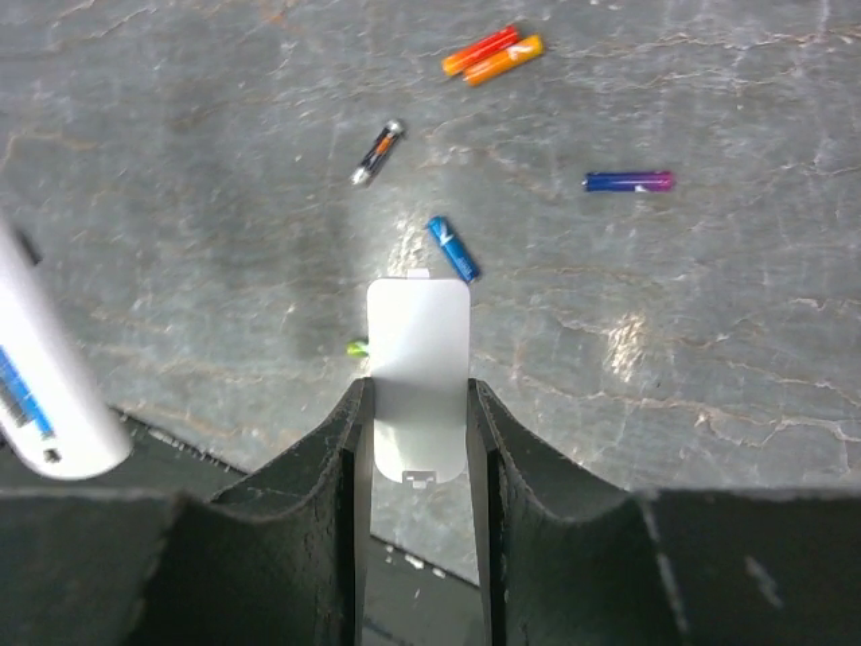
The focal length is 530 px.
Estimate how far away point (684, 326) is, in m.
0.28
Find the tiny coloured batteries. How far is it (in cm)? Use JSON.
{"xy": [451, 248], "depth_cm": 30.2}
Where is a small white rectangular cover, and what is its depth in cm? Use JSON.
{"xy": [417, 358], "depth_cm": 14.5}
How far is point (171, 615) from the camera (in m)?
0.03
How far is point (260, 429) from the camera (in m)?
0.36
